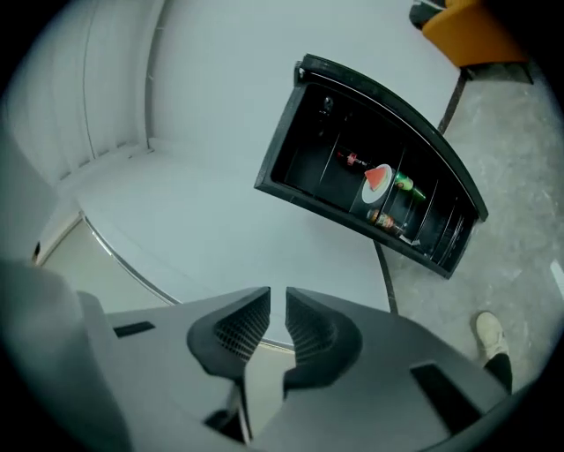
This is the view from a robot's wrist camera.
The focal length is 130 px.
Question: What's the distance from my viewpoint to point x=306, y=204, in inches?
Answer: 13.6 in

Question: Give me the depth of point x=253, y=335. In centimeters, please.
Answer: 7.7 cm

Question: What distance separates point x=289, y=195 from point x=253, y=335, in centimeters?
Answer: 31.0 cm

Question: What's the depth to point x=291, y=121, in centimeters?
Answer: 27.2 cm

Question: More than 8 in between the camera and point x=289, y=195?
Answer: yes

